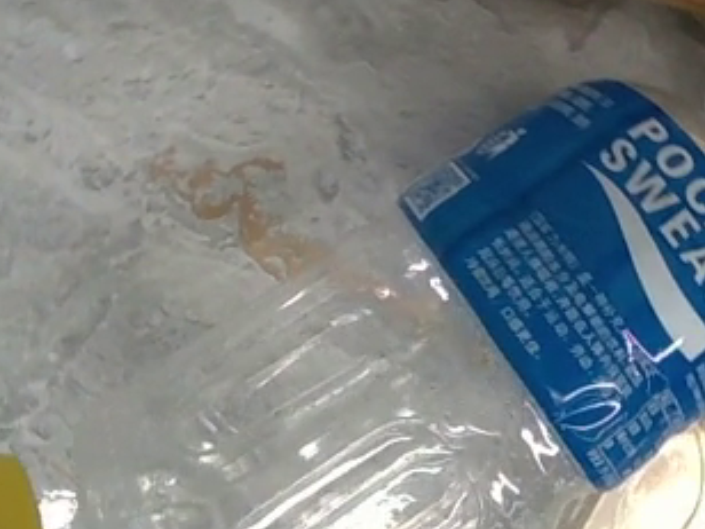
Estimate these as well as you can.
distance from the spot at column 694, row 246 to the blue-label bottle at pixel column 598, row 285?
0.7 inches

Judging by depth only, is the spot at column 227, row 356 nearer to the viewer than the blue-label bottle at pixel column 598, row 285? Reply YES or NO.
NO

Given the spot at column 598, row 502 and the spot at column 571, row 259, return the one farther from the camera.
The spot at column 598, row 502

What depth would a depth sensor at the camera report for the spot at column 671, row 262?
5.6 inches

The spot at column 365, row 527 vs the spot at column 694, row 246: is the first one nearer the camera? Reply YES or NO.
NO

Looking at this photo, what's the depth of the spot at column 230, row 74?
7.6 inches

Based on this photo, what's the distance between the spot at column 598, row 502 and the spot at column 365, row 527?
2.2 inches

